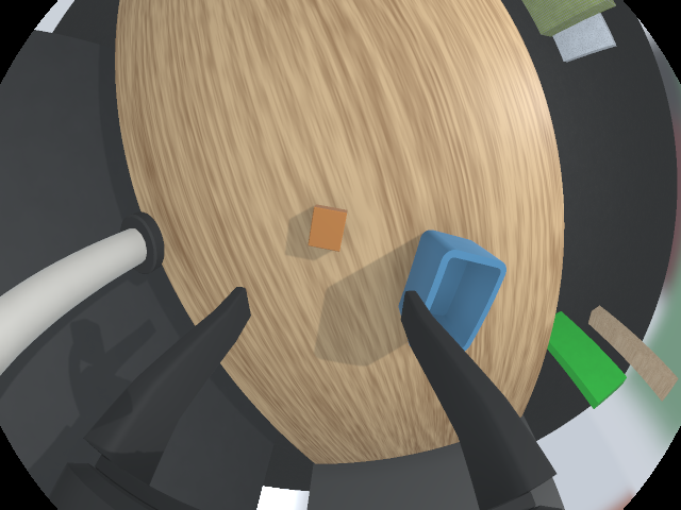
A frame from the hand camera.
> Where along the depth axis is the block at (327, 227), counting from the camera?
a: 22.6 cm
b: 93.1 cm
c: 36.3 cm
d: 58.1 cm
a
> Which of the bin at (459, 283) and pixel (365, 403) is at the greater distance from the camera?
a: the bin at (459, 283)
b: pixel (365, 403)
b
> Which is nearer to us in this shot, pixel (395, 213) or pixel (139, 329)?
a: pixel (395, 213)
b: pixel (139, 329)
a
> Work out how far pixel (194, 249) is from the camera's viewpoint.
a: 16.3 cm
b: 10.1 cm
c: 26.3 cm
c
